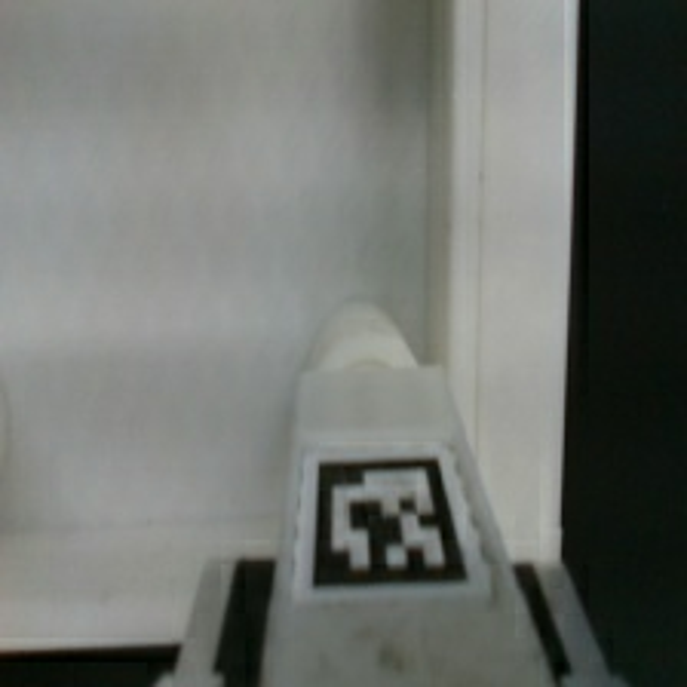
farther from lens, point (317, 56) or point (449, 185): point (317, 56)
point (213, 510) observed depth (cm): 14.1
foreground pick, point (256, 314) vs point (553, 427): point (553, 427)
point (556, 387) observed depth (cm): 11.5
depth reading for point (614, 167) (cm): 13.8
